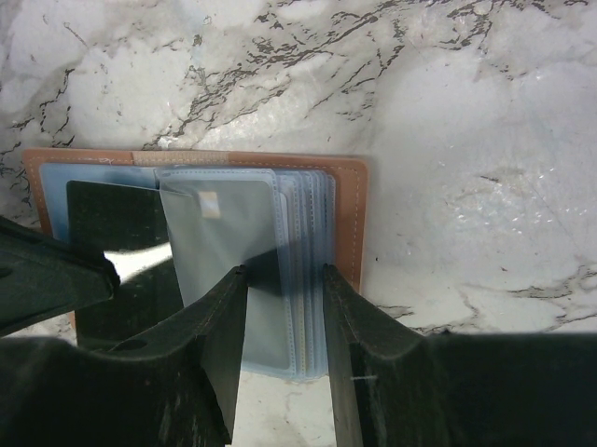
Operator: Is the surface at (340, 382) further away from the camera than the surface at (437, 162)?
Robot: No.
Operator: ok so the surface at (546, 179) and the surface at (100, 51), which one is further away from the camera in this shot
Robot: The surface at (100, 51).
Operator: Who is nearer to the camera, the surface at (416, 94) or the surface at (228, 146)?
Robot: The surface at (416, 94).
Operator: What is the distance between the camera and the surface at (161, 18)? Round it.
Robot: 14 centimetres.
